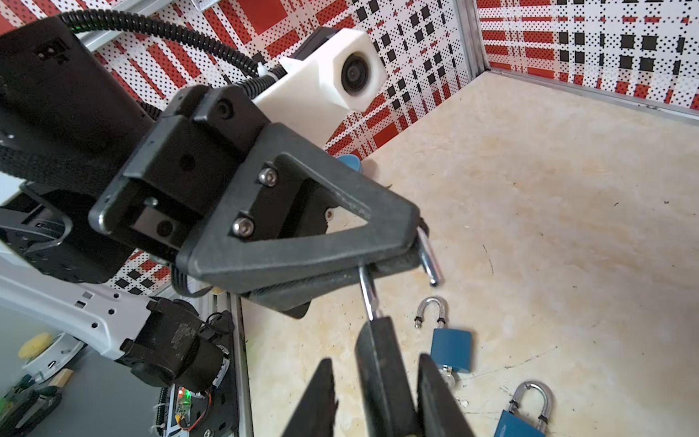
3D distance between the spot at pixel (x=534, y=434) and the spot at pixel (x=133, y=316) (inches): 17.6
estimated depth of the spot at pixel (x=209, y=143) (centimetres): 12.6
